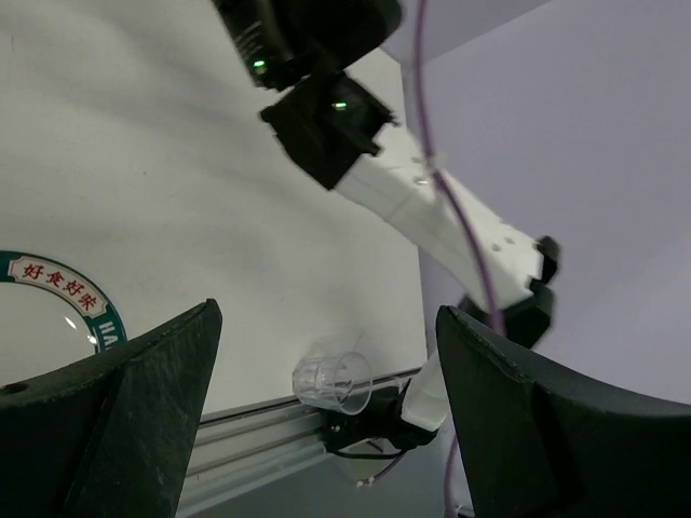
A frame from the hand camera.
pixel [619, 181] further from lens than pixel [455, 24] nope
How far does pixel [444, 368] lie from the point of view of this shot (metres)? 0.139 m
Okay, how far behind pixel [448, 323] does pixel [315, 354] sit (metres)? 0.517 m
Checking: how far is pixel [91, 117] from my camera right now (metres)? 0.448 m
